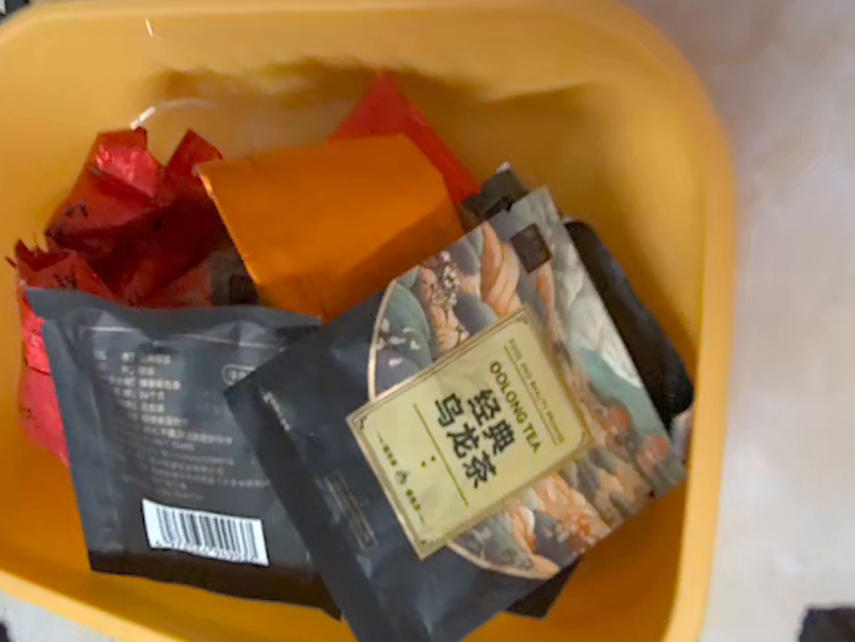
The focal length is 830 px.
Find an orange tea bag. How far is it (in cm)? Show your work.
Location: (336, 215)
Endpoints: (242, 253), (432, 163)
Apparent size = √((432 - 242)² + (253 - 163)²) = 210 px
Actual size ≈ 5.6 cm
Depth = focal length × actual size / apparent size = 830 × 5.6 / 210 = 22.1 cm
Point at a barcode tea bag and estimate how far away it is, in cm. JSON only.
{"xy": [180, 513], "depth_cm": 22.9}
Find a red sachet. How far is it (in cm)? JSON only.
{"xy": [386, 112], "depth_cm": 24.1}
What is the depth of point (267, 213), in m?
0.217
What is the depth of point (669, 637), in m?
0.167
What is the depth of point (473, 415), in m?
0.199
